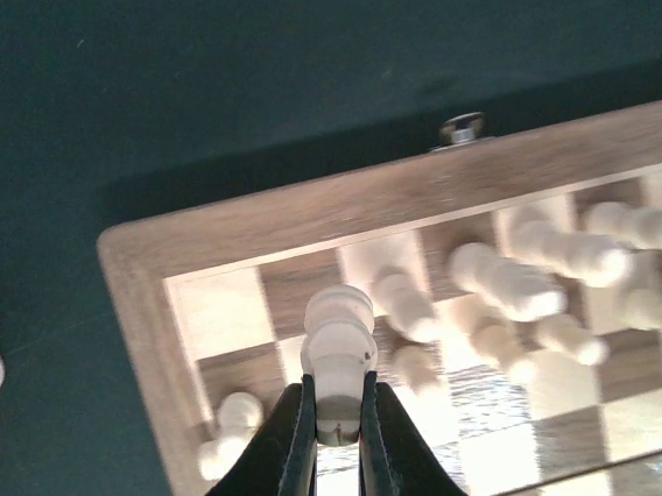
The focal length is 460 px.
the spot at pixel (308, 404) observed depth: 7.9 cm
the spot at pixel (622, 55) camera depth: 19.0 cm
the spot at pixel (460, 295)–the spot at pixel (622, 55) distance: 12.5 cm
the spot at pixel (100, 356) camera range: 19.5 cm
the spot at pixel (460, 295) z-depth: 17.6 cm
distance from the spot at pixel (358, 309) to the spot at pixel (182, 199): 10.9 cm
